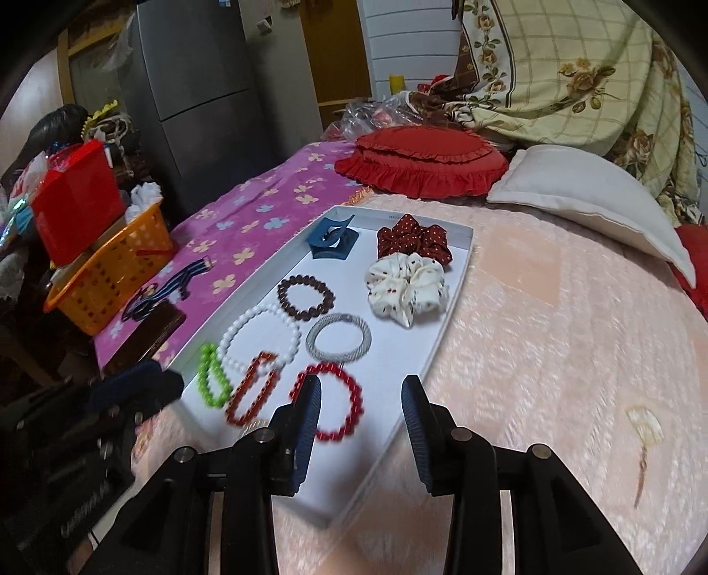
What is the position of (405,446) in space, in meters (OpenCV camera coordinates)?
(0.037, 0.098, 0.184)

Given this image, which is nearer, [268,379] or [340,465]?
[340,465]

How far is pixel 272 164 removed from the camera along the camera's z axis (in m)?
1.42

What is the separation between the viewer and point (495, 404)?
0.19 m

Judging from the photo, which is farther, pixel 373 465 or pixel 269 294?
pixel 269 294

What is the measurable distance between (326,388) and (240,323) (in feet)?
0.43

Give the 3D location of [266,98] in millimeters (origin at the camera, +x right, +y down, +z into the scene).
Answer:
(-550, -1339, 1228)

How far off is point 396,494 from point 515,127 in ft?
2.99

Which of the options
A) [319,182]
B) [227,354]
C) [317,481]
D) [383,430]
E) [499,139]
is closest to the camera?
[317,481]

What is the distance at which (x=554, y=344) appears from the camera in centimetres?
21.6

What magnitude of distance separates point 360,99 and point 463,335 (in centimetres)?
100.0

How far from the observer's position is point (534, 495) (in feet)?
0.17

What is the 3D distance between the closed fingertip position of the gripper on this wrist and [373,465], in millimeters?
78

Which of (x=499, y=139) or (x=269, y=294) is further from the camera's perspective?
(x=499, y=139)

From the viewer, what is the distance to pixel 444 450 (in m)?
0.07

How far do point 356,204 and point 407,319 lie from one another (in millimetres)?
289

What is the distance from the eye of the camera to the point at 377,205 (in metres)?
0.43

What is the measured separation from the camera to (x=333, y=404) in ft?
0.68

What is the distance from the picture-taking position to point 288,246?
329mm

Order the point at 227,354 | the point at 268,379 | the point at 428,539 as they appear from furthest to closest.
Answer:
the point at 227,354
the point at 268,379
the point at 428,539

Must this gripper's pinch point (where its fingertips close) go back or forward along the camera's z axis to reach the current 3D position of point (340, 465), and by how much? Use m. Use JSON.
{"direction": "forward", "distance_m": 0.048}

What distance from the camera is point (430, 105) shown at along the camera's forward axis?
2.334 ft

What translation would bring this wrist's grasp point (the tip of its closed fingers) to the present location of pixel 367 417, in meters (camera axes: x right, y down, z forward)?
(0.008, 0.043, 0.070)

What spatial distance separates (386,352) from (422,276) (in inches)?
3.17

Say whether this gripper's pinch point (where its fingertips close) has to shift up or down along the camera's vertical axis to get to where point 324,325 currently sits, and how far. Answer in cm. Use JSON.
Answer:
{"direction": "up", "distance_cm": 2.5}

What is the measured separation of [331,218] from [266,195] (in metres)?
0.28

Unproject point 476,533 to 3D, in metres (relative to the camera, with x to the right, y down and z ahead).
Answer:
(0.028, 0.050, 0.042)
